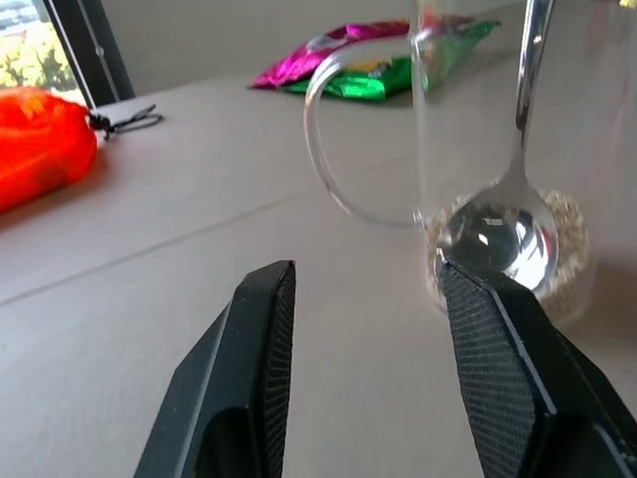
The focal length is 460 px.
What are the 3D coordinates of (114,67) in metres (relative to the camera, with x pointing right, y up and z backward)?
(-0.346, 0.292, -0.776)

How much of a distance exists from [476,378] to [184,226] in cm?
20.5

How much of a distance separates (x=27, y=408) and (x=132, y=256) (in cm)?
9.6

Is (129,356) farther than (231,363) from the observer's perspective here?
Yes

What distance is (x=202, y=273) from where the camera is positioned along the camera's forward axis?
211mm

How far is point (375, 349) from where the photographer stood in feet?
0.480

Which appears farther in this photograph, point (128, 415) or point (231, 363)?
point (128, 415)

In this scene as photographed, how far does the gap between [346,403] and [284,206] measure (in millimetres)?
145

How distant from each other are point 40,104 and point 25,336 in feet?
0.765

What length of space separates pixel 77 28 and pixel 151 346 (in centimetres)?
75.1

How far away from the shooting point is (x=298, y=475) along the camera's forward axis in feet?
0.362

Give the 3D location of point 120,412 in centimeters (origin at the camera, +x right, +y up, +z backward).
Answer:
(-6.4, -5.6, -14.5)

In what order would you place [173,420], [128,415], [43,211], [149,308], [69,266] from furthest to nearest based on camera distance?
[43,211]
[69,266]
[149,308]
[128,415]
[173,420]

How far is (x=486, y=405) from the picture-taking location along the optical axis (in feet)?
0.242

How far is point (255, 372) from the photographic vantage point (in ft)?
0.209

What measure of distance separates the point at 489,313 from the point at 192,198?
244 millimetres

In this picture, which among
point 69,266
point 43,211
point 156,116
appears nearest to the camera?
point 69,266

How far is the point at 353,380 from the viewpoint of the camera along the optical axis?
5.34 inches

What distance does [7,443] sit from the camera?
141mm

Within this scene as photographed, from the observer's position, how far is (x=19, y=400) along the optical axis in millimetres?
158

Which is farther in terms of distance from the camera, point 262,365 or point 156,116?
point 156,116

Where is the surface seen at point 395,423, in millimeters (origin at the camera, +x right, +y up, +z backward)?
(20, -49, -119)

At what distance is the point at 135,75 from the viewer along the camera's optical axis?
0.792 m
